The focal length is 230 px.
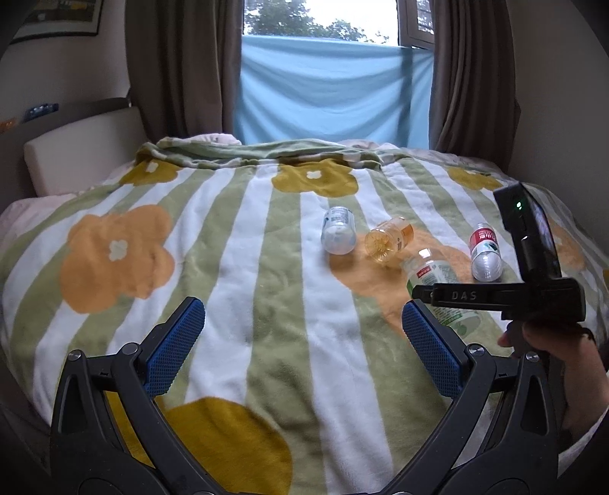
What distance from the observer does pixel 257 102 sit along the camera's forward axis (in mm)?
1065

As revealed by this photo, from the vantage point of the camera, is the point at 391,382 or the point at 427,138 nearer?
the point at 391,382

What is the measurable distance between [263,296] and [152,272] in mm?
204

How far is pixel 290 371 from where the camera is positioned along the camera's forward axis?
0.707 ft

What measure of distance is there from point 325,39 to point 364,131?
556 mm

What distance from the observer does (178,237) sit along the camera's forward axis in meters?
0.42

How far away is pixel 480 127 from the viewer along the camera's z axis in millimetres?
946

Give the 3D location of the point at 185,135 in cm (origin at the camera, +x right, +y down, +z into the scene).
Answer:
(-55.2, -45.5, 92.9)

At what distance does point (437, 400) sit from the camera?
0.17 meters

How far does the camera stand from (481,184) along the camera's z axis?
0.60 meters

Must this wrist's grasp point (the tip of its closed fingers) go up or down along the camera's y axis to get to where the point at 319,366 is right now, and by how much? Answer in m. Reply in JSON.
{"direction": "down", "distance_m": 0.107}

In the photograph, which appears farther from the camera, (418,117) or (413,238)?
(418,117)

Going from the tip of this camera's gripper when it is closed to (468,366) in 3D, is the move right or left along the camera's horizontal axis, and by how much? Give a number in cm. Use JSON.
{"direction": "right", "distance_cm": 5.7}

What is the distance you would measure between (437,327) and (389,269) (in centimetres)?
30.2

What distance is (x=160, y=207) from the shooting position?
46.3 centimetres

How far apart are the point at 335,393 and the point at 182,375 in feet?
0.56

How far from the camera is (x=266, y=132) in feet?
3.80

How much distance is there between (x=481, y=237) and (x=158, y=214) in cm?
65.4

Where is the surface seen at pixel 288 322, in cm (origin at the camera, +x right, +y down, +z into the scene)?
(-1.9, 11.2, 28.0)

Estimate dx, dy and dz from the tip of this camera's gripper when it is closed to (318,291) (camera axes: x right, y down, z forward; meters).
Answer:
(0.022, 0.048, 0.196)

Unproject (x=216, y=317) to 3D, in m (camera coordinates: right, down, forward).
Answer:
(-0.116, 0.112, 0.284)

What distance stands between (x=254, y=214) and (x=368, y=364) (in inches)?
14.81

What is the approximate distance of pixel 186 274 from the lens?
34.6 centimetres

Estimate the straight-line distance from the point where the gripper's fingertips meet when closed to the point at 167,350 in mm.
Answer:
80

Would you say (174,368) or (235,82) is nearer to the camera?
(174,368)

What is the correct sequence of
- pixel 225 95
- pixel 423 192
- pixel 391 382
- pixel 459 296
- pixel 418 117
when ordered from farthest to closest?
pixel 418 117 → pixel 225 95 → pixel 423 192 → pixel 391 382 → pixel 459 296

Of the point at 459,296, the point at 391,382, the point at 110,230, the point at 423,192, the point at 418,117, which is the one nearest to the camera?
the point at 459,296
